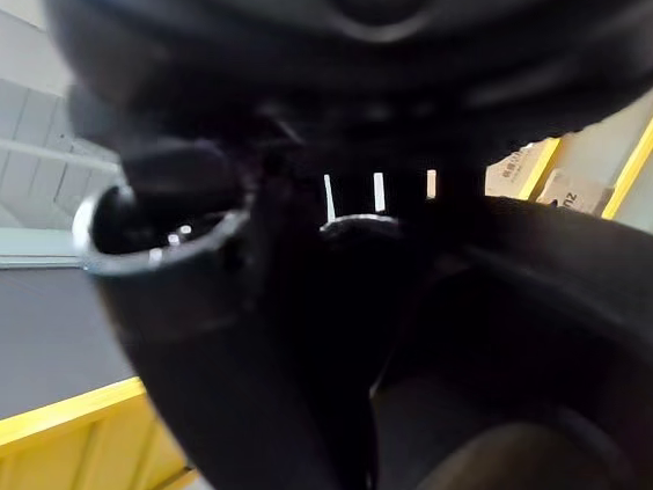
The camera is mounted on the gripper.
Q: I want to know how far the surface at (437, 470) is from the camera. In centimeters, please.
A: 6.5 centimeters
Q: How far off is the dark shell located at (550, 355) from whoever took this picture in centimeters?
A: 5.7 centimeters
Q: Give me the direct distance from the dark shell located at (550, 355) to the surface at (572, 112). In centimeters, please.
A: 4.2 centimeters
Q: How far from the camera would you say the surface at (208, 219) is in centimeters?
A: 6.1 centimeters
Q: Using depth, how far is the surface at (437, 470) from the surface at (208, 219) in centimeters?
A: 6.3 centimeters
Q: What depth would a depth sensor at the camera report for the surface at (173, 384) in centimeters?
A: 6.2 centimeters
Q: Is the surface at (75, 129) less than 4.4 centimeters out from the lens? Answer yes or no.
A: No
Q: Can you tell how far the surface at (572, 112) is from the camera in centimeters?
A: 5.8 centimeters
